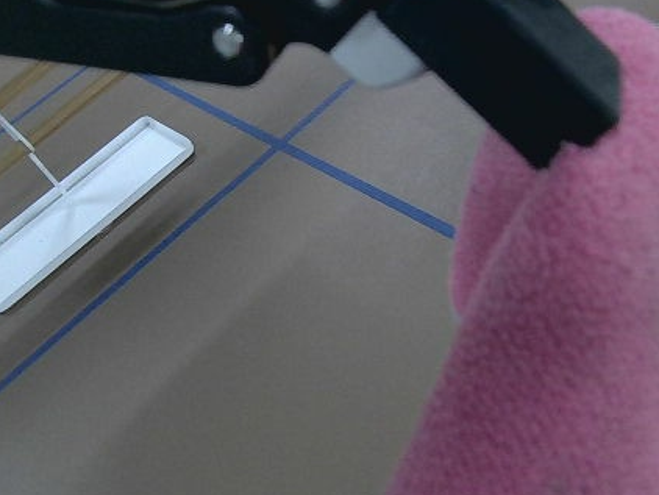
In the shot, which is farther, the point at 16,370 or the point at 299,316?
the point at 16,370

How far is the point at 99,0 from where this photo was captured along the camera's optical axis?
13.3 centimetres

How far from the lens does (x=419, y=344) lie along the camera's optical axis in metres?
0.471

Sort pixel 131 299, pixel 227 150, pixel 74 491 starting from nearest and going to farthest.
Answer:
pixel 74 491 < pixel 131 299 < pixel 227 150

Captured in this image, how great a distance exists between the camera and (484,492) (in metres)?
0.126

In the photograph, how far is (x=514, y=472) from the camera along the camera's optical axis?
4.96 inches

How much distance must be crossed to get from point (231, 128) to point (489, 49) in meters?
0.634

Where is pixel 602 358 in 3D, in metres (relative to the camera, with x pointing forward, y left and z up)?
(0.122, -0.047, -0.019)

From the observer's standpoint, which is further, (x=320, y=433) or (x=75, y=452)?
(x=75, y=452)

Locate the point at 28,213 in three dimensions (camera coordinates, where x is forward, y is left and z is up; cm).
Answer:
(75.3, 30.7, 3.5)

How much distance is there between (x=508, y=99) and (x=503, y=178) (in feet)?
0.079

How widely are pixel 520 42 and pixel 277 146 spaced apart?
58.0cm

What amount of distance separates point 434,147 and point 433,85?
0.088 meters

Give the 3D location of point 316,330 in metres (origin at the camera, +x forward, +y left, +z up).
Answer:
(0.513, 0.009, -0.059)

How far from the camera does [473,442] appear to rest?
128mm

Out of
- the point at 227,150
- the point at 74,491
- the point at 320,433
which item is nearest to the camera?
the point at 320,433

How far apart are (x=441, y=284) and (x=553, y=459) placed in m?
0.375

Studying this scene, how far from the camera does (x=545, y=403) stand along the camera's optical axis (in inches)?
4.94

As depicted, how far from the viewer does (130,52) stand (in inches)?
5.32

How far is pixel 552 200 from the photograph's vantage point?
122 mm

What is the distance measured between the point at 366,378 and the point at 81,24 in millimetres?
366

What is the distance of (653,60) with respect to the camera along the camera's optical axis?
0.427ft

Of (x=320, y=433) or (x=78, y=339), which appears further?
(x=78, y=339)
